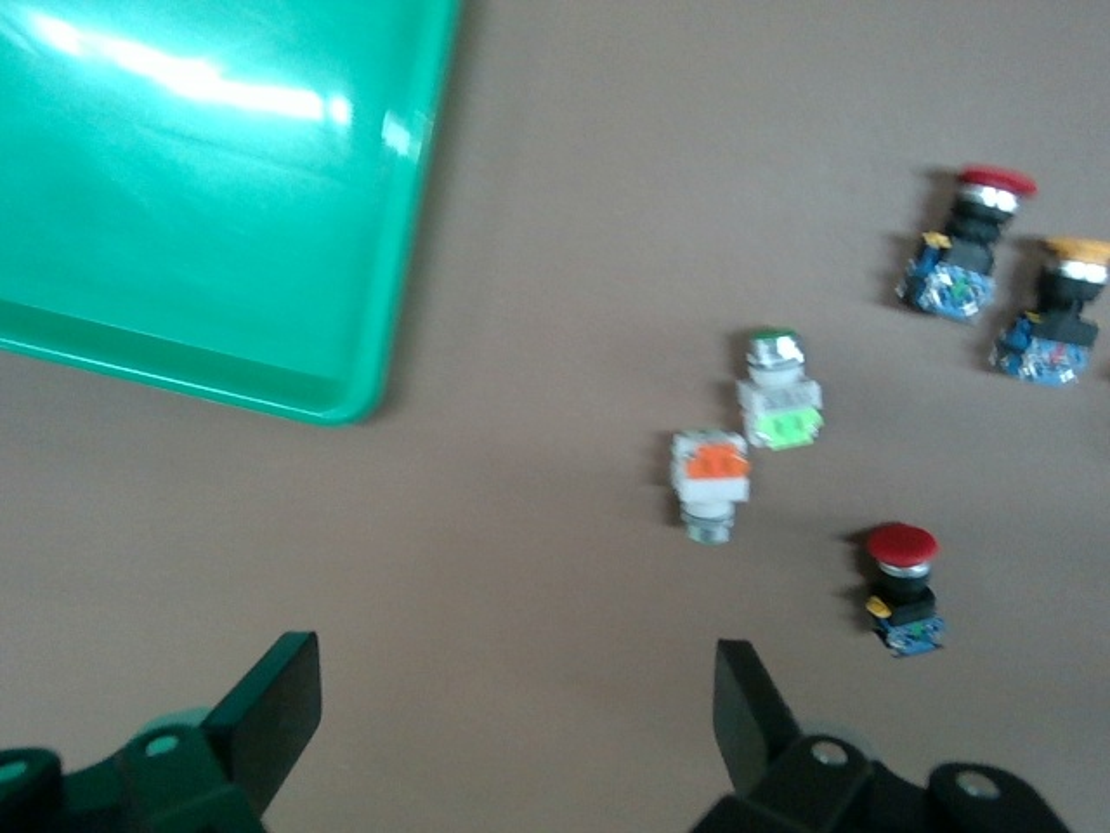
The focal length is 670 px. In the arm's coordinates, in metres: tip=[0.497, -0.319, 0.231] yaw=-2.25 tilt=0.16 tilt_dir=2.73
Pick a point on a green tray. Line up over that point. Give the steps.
Green tray: at (214, 165)
Going straight down, the gripper lands at: (524, 432)
Gap right in the image ≈ -0.155 m
Gap up in the image ≈ 0.151 m
Image right, in the arm's axes = (cos(yaw), sin(yaw)) = (cos(-2.25), sin(-2.25)) = (-0.628, -0.778)
Image up, in the arm's axes = (-sin(yaw), cos(yaw)) = (0.778, -0.628)
Move = gap right × image right + gap up × image up = -0.155 × (-0.628, -0.778) + 0.151 × (0.778, -0.628) = (0.215, 0.026) m
Target = tip + move = (0.497, -0.319) + (0.215, 0.026) = (0.712, -0.293) m
Distance to move = √(0.215² + 0.026²) = 0.217 m
Lined up before moving (within 0.02 m)? 0.217 ≥ 0.02, so no
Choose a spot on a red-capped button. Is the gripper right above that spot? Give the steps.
Red-capped button: at (899, 545)
Going straight down, the gripper lands at: (524, 432)
Gap right in the image ≈ 0.222 m
Gap up in the image ≈ -0.073 m
Image right, in the arm's axes = (cos(yaw), sin(yaw)) = (cos(-2.25), sin(-2.25)) = (-0.628, -0.778)
Image up, in the arm's axes = (-sin(yaw), cos(yaw)) = (0.778, -0.628)
Move = gap right × image right + gap up × image up = 0.222 × (-0.628, -0.778) + (-0.073) × (0.778, -0.628) = (-0.196, -0.127) m
Target = tip + move = (0.497, -0.319) + (-0.196, -0.127) = (0.301, -0.446) m
Distance to move = √((-0.196)² + (-0.127)²) = 0.234 m
Lined up (within 0.02 m)? 0.234 ≥ 0.02, so no
